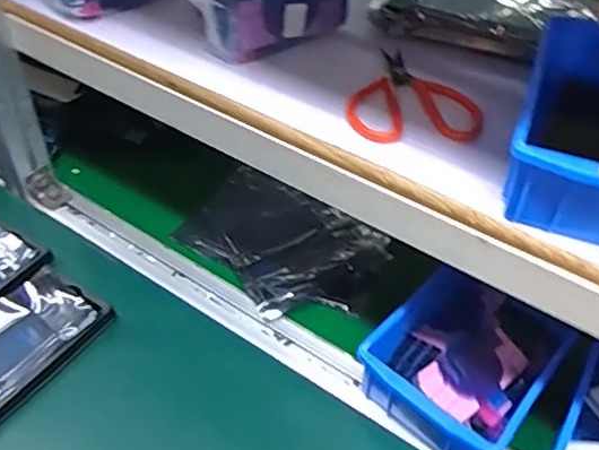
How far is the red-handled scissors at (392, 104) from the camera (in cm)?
51.5
